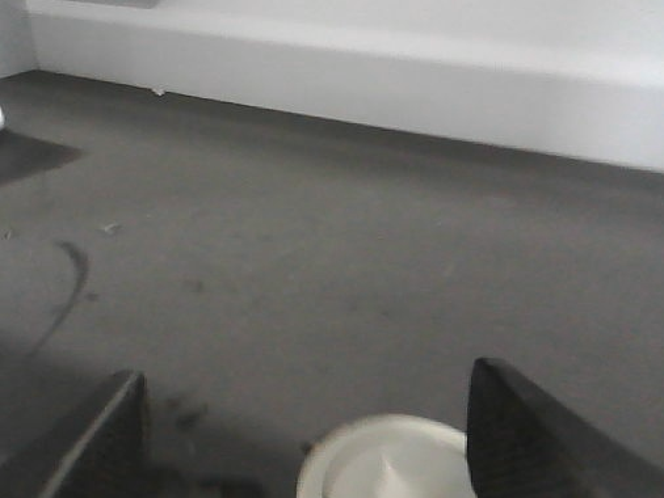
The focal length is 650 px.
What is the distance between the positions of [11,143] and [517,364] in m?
0.620

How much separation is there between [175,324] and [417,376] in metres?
0.170

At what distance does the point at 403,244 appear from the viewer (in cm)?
56.1

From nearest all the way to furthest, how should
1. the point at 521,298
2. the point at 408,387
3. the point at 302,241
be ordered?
the point at 408,387 < the point at 521,298 < the point at 302,241

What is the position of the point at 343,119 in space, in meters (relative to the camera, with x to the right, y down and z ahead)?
(0.014, -0.169, 0.848)

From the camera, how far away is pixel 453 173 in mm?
701

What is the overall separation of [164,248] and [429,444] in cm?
36.2

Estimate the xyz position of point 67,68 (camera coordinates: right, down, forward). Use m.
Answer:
(-0.416, -0.284, 1.011)

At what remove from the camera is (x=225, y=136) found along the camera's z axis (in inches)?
30.81

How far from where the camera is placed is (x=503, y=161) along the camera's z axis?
2.395ft

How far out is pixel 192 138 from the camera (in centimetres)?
77.6

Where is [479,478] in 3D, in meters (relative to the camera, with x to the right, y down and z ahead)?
(0.026, 0.040, 0.115)

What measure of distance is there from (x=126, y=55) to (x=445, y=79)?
0.477 meters

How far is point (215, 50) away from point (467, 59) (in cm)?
34.3

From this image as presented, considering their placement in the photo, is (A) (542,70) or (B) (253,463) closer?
(B) (253,463)

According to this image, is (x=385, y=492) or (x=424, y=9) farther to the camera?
(x=424, y=9)

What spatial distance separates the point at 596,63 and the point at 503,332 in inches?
15.27

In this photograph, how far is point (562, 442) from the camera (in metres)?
0.089

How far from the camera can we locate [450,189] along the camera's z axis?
663 millimetres

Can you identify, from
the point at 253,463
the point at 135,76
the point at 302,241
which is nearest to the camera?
the point at 253,463

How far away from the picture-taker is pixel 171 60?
0.919m

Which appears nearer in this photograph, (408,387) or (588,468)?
(588,468)

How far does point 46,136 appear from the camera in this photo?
0.770 m
